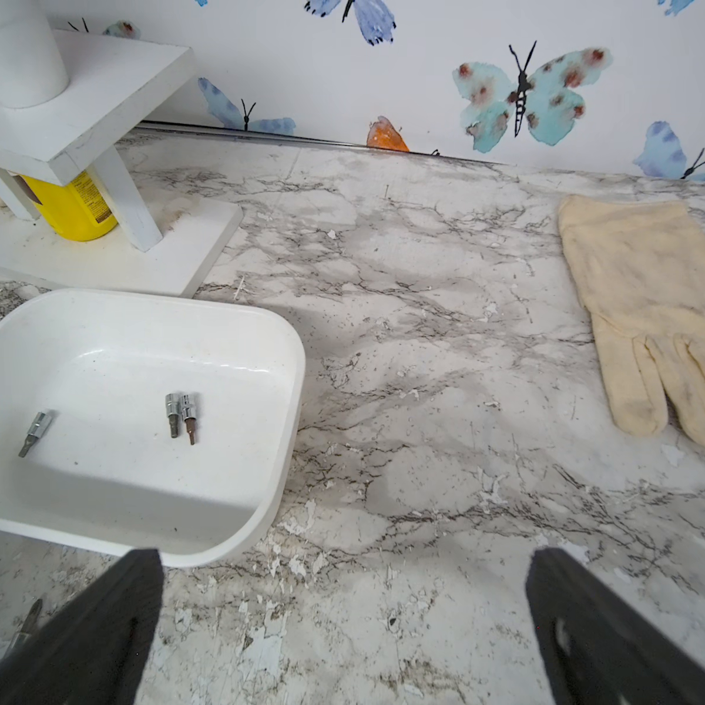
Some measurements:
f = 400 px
Going 10 inches along the direction the fingers point: short of the storage box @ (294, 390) still?
(1) No
(2) Yes
Answer: 1
Would the tool's pointing direction hit within 1 inch of the storage box?
(1) Yes
(2) No
Answer: 2
